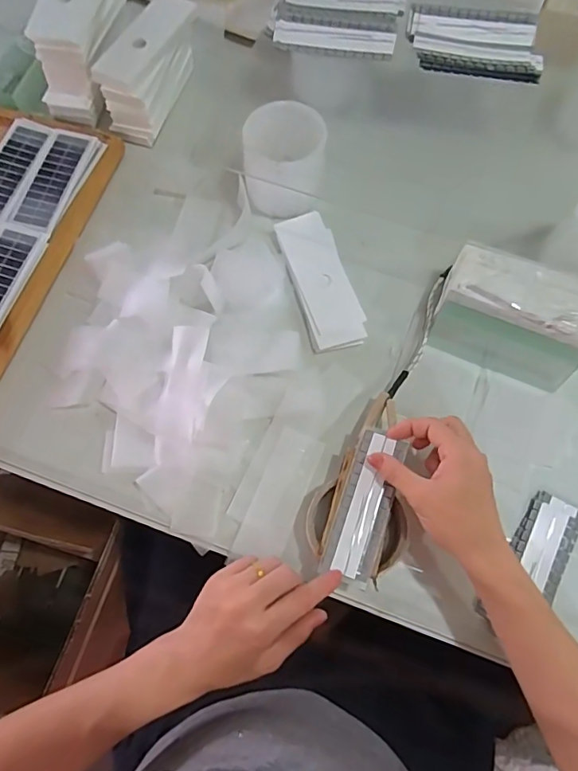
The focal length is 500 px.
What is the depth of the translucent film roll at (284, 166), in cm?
54.6
